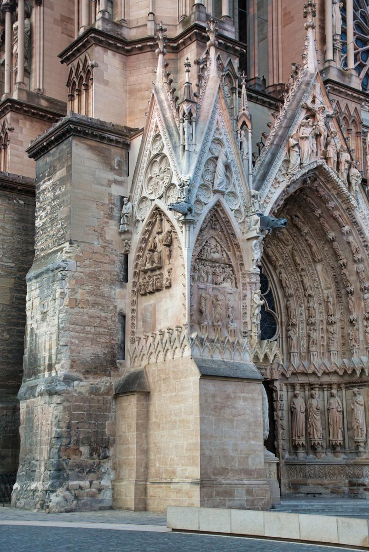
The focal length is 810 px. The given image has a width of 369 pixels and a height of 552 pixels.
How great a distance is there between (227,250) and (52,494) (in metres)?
6.53

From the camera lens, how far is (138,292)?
18969mm

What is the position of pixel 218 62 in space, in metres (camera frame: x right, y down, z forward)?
(0.82, -5.19, 19.77)

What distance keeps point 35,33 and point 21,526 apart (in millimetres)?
16659

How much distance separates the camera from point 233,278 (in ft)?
60.3

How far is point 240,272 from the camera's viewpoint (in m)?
18.4

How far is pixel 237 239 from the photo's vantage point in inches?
728

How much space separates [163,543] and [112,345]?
769 cm

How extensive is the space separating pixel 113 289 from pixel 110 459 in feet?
12.7

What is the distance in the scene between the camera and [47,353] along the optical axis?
730 inches

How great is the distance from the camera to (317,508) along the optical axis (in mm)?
17484

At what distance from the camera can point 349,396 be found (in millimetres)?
20859

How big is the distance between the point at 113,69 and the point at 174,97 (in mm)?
2733

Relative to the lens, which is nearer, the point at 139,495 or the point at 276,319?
the point at 139,495

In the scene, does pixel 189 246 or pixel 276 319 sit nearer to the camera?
pixel 189 246

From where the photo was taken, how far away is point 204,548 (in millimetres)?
10992

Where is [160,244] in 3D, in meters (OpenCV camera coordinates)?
(-0.54, -0.72, 18.45)

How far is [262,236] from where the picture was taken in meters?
18.6

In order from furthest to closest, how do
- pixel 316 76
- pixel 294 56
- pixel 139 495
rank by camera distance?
pixel 294 56 → pixel 316 76 → pixel 139 495

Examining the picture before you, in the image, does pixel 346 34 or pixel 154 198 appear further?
pixel 346 34

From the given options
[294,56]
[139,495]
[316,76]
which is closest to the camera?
[139,495]

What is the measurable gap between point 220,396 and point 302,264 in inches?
241

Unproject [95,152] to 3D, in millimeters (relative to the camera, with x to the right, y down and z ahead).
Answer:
(-2133, -2971, 19516)
